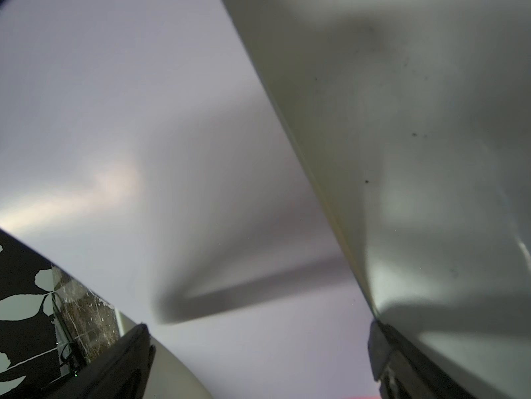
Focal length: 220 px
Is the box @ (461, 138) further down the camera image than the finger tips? No.
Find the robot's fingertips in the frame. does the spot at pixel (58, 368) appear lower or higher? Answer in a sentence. In the frame, the spot at pixel (58, 368) appears lower than the robot's fingertips.
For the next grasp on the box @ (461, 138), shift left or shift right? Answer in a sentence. To line up with the box @ (461, 138), the gripper must shift right.
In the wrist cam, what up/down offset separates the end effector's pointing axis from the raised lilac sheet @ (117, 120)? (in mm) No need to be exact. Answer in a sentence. Measured in the wrist cam image, the raised lilac sheet @ (117, 120)'s vertical distance from the end effector's aim line is 79 mm up.
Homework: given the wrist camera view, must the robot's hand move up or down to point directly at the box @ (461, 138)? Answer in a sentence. As shown by the wrist cam, the gripper reaches the box @ (461, 138) in aim by moving up.
